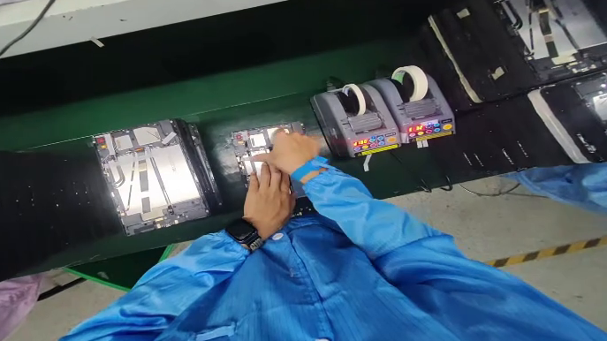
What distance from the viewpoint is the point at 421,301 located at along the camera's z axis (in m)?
0.277

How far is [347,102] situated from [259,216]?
36.9 centimetres

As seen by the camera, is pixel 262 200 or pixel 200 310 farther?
pixel 262 200

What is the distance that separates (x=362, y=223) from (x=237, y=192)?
350mm

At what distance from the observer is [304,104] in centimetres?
68.0

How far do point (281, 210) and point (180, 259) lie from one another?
0.184 m

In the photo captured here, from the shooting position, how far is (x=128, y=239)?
603 mm

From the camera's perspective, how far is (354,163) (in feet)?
2.235

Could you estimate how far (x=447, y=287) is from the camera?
0.334 meters

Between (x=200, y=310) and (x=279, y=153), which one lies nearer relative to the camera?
(x=200, y=310)

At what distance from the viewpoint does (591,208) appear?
102.5 cm

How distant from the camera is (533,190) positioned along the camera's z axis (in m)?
1.219

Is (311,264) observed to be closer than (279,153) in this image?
Yes

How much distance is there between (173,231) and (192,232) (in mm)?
44

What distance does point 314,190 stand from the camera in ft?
1.391

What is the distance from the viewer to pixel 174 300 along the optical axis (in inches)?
13.55

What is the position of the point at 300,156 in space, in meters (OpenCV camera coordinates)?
(-0.007, -0.031, 0.439)

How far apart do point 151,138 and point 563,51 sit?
26.84 inches

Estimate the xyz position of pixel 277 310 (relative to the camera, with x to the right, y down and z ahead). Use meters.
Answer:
(-0.026, 0.162, 0.263)

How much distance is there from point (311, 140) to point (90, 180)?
53.1cm

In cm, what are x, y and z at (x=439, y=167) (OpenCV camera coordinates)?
(31.2, -1.5, 71.4)
